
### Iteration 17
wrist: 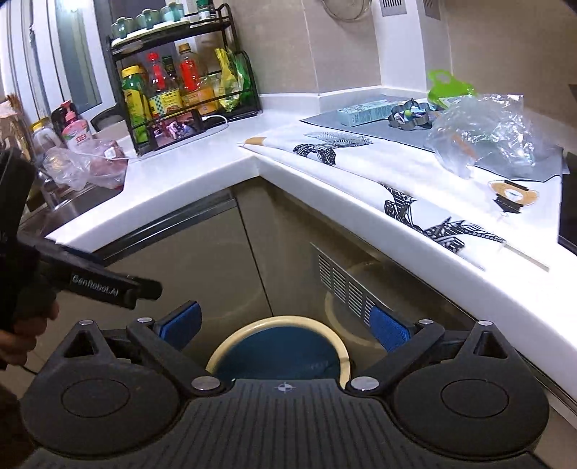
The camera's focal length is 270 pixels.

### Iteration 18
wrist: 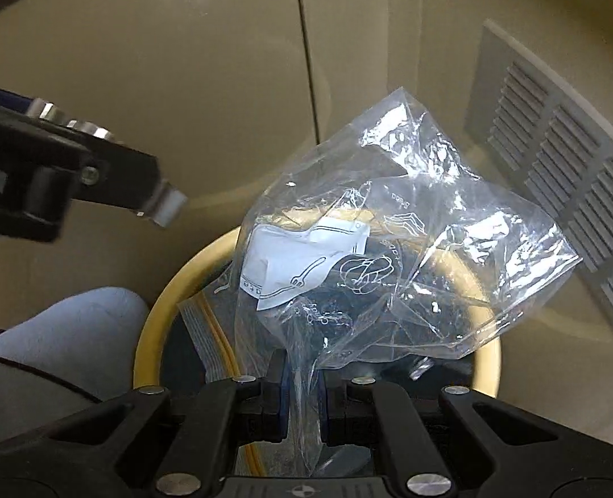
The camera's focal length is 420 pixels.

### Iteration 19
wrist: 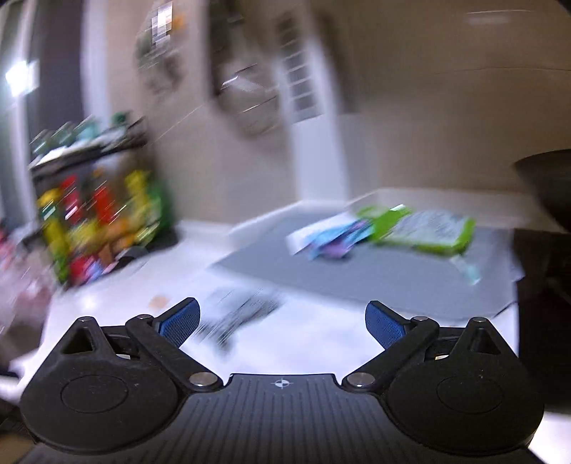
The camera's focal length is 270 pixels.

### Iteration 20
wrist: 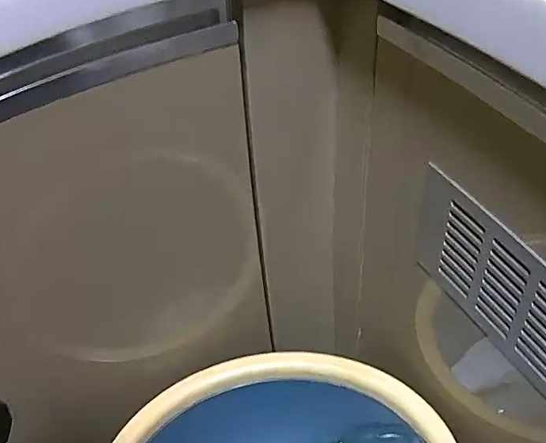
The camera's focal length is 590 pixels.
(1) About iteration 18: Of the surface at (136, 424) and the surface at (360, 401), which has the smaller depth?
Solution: surface at (136, 424)
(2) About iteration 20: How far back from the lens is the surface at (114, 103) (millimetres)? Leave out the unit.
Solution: 341
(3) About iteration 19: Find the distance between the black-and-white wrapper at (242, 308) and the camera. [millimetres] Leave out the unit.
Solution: 346
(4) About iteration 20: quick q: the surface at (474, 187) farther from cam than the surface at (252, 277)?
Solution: no
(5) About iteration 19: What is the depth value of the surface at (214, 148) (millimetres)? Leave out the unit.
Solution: 496
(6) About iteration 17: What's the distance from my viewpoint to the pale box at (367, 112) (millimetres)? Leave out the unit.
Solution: 446
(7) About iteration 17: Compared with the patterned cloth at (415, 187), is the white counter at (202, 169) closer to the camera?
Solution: no
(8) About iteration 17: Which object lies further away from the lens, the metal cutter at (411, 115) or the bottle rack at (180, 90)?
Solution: bottle rack
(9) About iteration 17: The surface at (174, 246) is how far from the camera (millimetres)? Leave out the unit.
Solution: 432
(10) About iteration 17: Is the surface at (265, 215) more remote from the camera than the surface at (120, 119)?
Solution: no
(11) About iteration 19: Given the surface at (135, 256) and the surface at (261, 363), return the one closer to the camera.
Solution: surface at (261, 363)
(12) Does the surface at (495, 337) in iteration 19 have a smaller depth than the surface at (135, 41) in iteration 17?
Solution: yes
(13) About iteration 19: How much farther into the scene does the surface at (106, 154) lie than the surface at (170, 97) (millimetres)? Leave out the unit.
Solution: 87
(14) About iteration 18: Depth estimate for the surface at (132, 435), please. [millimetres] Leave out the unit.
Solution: 68
